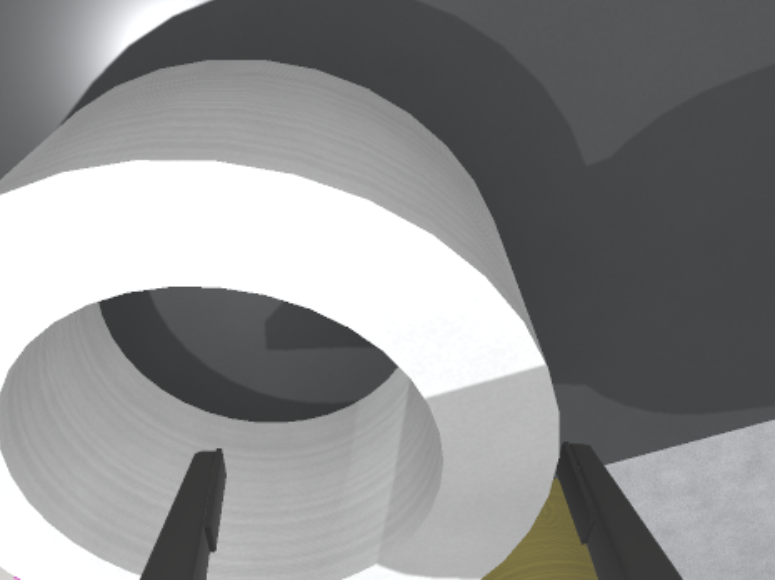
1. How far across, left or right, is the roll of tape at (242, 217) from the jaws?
Left 24 mm.
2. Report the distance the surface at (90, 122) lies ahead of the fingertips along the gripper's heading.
14 mm.
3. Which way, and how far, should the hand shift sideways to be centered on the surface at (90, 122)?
Left 50 mm.
